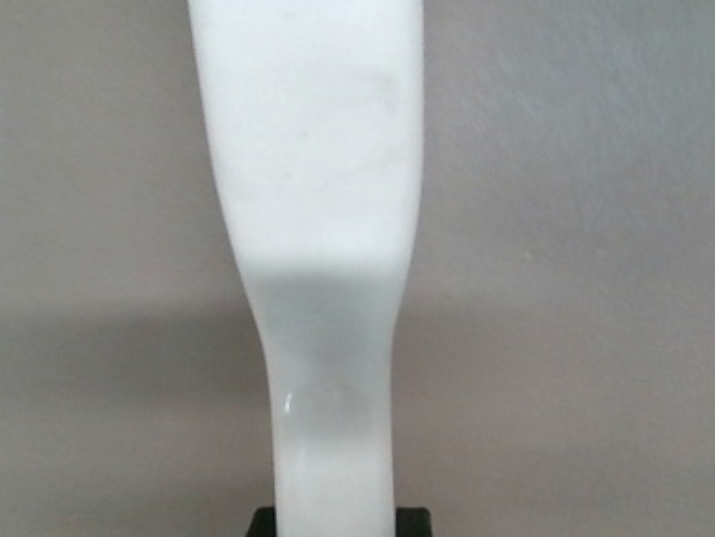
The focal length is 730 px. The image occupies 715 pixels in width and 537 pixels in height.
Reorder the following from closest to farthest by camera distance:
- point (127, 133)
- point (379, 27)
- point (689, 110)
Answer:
point (379, 27), point (689, 110), point (127, 133)

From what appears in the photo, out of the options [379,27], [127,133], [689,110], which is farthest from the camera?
[127,133]

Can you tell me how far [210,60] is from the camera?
13.7 centimetres

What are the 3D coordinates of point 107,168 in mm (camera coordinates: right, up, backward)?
(-81, 32, -239)

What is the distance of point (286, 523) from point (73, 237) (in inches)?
5.39

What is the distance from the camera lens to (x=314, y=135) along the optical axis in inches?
5.34

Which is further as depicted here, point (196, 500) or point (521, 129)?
point (196, 500)

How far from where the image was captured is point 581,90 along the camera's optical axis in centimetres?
21.8

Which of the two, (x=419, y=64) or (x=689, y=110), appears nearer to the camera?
(x=419, y=64)

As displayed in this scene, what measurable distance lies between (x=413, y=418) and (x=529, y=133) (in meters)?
0.097

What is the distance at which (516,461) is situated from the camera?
9.09 inches

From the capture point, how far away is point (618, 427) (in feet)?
0.746

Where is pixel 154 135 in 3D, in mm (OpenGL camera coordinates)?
(-65, 43, -236)

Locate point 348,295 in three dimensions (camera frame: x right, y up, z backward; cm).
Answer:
(-0.2, -0.5, -14.4)

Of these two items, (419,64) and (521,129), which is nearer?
(419,64)

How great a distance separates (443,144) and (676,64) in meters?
0.075

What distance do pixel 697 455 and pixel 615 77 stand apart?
0.123m

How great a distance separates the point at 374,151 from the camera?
5.36 inches

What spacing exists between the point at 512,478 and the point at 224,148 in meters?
0.150

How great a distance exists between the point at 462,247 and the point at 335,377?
0.295 ft

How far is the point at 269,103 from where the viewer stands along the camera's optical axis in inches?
5.31

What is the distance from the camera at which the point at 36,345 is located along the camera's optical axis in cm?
24.7

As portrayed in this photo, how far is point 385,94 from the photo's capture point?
134 mm
